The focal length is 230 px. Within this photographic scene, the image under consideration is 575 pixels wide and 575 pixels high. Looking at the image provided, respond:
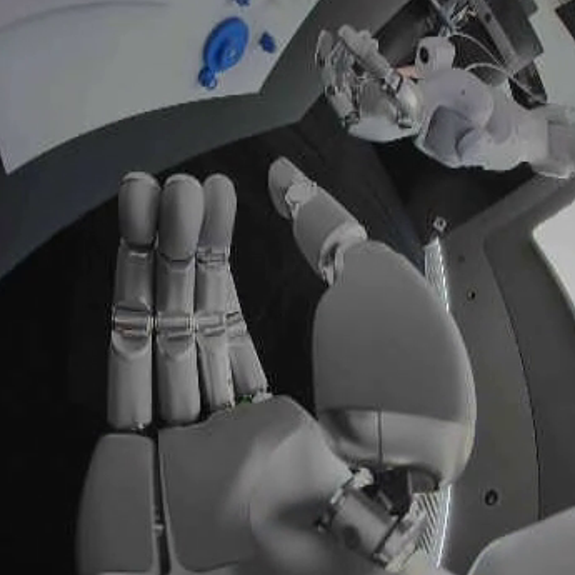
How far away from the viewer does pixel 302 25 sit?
10.65 inches

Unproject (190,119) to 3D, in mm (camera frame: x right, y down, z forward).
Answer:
(-146, -206, 283)

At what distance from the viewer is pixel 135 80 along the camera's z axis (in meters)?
0.147

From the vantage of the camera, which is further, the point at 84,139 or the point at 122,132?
the point at 122,132

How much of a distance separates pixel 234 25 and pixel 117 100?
139 millimetres

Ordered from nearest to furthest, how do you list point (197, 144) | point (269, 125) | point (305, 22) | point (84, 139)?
point (84, 139) → point (305, 22) → point (197, 144) → point (269, 125)

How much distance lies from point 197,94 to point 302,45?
0.239 m

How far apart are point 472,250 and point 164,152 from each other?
10.843 feet

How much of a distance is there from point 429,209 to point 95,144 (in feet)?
11.261

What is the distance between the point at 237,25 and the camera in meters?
0.172

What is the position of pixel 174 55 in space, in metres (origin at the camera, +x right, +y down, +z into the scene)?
(-0.114, -0.189, 0.160)

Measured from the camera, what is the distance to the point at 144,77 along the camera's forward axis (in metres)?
0.152

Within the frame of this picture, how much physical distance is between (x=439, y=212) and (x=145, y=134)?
3.441 meters

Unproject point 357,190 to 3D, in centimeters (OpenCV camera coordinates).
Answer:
(60.5, -65.2, 178.9)

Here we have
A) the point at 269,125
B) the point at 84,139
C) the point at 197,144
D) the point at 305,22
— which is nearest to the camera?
the point at 84,139

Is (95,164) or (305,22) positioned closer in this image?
(95,164)

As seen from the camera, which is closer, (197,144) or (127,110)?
(127,110)

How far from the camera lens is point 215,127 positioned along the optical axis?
0.365m

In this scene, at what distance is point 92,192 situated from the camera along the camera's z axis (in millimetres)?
212

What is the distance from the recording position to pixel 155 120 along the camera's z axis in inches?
8.73

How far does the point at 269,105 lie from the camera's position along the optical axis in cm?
46.4

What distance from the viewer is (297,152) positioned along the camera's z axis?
1254mm

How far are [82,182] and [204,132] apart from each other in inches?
9.03
